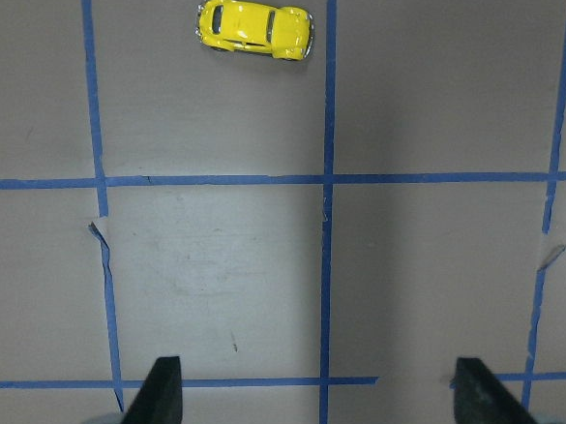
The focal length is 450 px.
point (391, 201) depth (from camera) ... 0.478 metres
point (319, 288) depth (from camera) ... 0.498 metres
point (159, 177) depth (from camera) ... 0.467 metres
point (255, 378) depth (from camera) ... 0.520 metres
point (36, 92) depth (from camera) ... 0.446 metres
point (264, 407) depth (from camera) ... 0.529 metres
